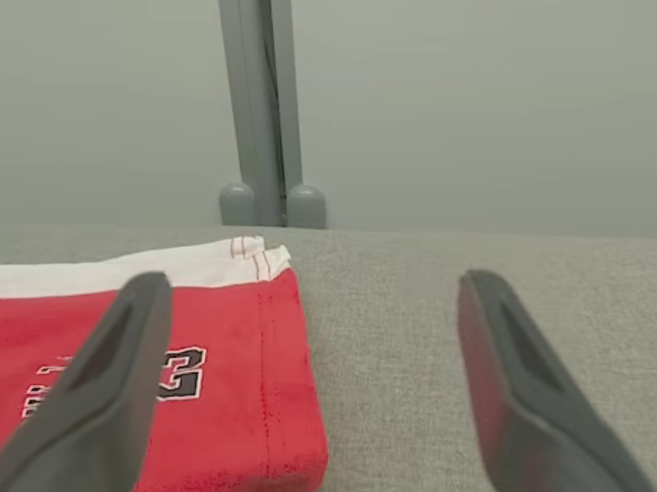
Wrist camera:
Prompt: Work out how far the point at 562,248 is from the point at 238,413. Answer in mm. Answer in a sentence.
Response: The distance separating the point at 562,248 and the point at 238,413 is roughly 207 millimeters.

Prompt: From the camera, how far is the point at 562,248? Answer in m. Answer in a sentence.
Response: Measured from the camera, the point at 562,248 is 0.365 meters away.

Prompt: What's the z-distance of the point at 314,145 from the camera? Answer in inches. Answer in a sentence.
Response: Relative to the camera, the point at 314,145 sits at a depth of 27.3 inches.

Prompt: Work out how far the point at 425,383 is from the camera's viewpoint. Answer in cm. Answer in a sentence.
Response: The distance between the lens and the point at 425,383 is 27.1 centimeters.

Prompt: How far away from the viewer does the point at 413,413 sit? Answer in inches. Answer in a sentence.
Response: From the viewpoint of this photo, the point at 413,413 is 10.1 inches away.

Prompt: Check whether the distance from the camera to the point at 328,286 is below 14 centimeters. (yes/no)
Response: No

